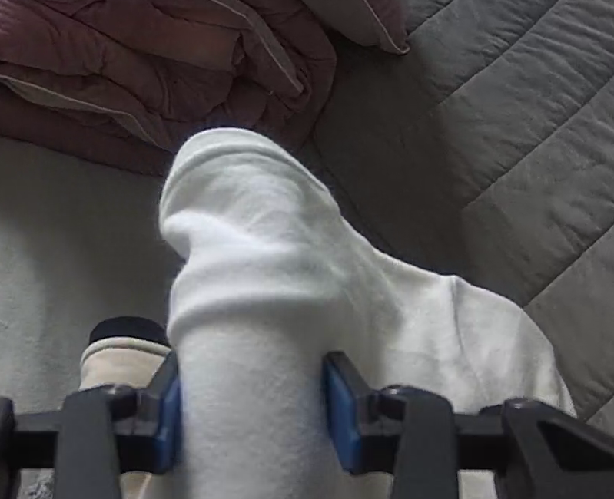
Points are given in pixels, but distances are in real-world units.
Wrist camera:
From the spot at pixel (191,11), how far is the spot at pixel (249,318)?
Answer: About 547 mm, straight-line.
How far into the scene is the spot at pixel (257,460), counting from the camera?
Answer: Approximately 119 mm.
how far apart the spot at pixel (21,263) and the spot at pixel (172,69)
Answer: roughly 321 mm
distance from camera to the spot at pixel (209,209)?
Answer: Roughly 155 mm from the viewpoint.
How far from the spot at pixel (209,209) is the spot at pixel (257,460)?
Answer: Estimated: 69 mm.
the depth at the spot at pixel (555,270)?
Answer: About 590 mm from the camera.
Which one is closer to the lens, the spot at pixel (191,11) or the spot at pixel (21,263), in this image?
Answer: I'd say the spot at pixel (21,263).
